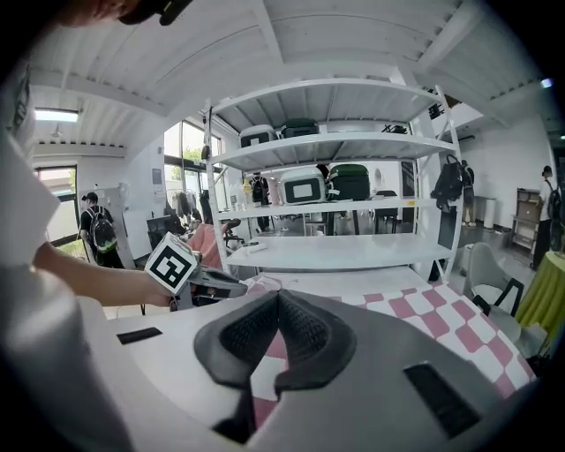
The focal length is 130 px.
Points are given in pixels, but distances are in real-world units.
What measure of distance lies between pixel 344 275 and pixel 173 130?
242.80 inches

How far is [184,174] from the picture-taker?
3934 millimetres

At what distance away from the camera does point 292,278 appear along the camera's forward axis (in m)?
1.452

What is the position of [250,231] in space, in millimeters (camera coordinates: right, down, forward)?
(-363, 115, 1548)

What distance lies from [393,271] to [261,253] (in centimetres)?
153.4

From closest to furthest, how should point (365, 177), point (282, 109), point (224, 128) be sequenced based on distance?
point (365, 177), point (282, 109), point (224, 128)

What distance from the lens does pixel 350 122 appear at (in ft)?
3.690

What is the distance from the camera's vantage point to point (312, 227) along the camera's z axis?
2.065 meters

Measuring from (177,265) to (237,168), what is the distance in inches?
48.69

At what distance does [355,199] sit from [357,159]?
25.28 inches

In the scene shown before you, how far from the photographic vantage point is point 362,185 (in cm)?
81.1

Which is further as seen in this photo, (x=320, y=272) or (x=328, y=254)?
(x=320, y=272)

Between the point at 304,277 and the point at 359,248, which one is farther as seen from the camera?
the point at 304,277

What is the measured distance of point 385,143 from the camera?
28.08 inches

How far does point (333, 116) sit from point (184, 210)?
14.798ft

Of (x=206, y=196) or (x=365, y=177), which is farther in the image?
(x=206, y=196)

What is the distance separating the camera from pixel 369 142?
2.422ft

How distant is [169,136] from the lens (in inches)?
124.76

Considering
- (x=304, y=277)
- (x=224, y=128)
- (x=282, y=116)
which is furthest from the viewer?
(x=224, y=128)

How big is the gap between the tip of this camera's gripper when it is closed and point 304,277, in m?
1.485

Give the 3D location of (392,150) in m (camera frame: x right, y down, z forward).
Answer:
(0.941, -0.605, 0.849)

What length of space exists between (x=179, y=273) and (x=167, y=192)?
4.557 m

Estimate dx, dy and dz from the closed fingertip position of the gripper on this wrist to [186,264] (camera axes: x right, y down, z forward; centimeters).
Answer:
(-14.4, 1.5, 7.6)

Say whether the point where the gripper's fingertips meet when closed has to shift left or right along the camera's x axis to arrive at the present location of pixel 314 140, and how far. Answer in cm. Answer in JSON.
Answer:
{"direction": "right", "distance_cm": 20.8}

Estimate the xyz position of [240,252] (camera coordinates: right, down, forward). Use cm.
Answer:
(-34.7, 26.6, 110.2)

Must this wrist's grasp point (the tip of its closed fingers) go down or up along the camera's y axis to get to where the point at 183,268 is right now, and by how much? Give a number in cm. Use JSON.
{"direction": "down", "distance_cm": 2.2}

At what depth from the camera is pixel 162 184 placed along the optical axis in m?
3.032
